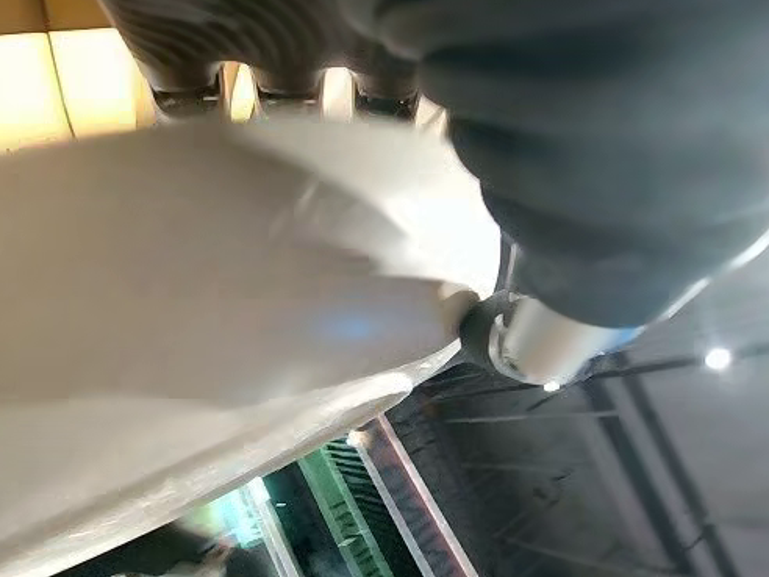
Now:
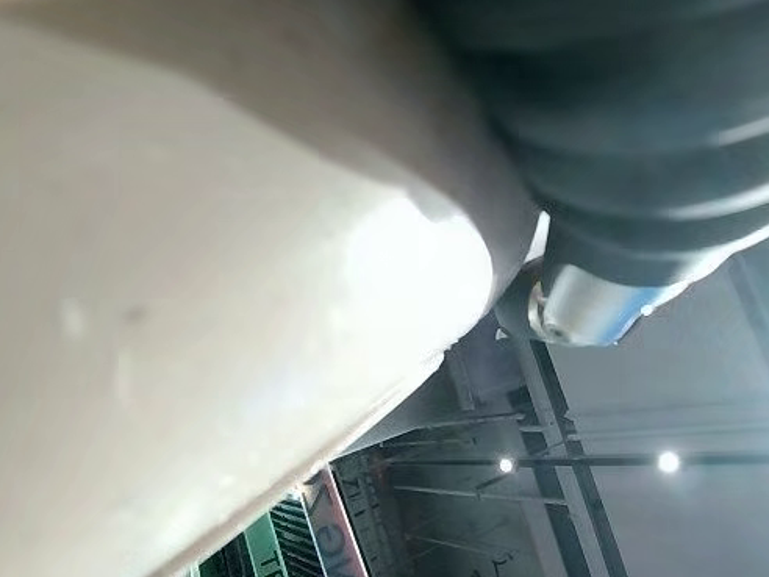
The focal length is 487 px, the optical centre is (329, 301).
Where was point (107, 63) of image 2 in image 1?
moved
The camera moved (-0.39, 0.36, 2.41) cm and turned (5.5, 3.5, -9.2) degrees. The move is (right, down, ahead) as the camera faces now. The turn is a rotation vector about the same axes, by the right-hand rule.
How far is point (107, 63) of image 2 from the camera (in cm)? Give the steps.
In image 1: it moved, so can't triangulate
Depth by eye: about 6.3 cm
